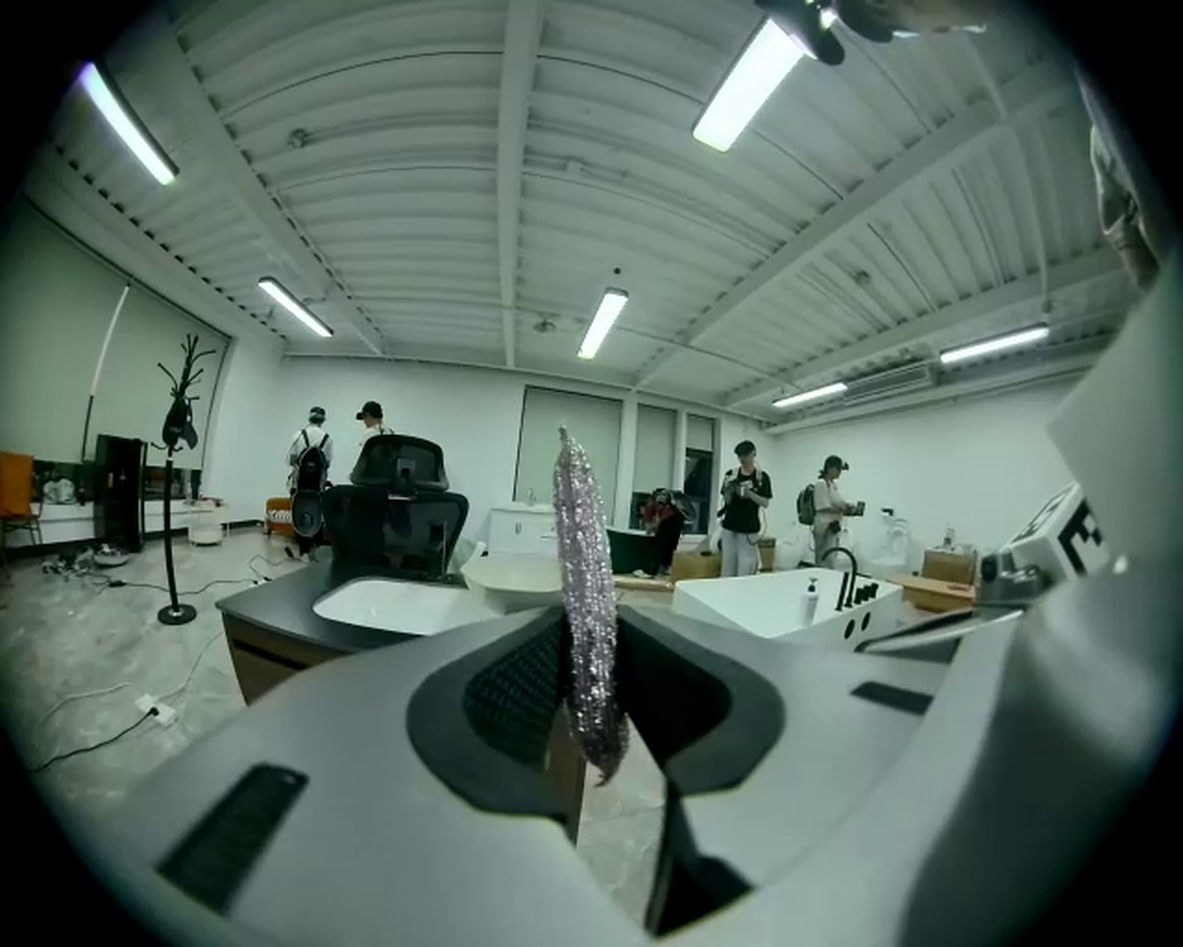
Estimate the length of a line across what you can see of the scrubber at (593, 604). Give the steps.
Real size ≈ 1.8 cm
Endpoints: (565, 607), (615, 602)
Size in pixels = sqrt((615 - 565)^2 + (607 - 602)^2) = 50 px
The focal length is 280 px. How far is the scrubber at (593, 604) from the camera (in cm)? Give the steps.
Distance from the camera = focal length * real size / size in pixels = 280 * 1.8 / 50 = 10.1 cm
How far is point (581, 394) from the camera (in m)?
4.25
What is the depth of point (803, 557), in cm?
394.9
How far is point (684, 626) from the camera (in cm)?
8.4
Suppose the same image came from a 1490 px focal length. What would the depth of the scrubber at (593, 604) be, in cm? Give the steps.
Distance from the camera = focal length * real size / size in pixels = 1490 * 1.8 / 50 = 53.6 cm
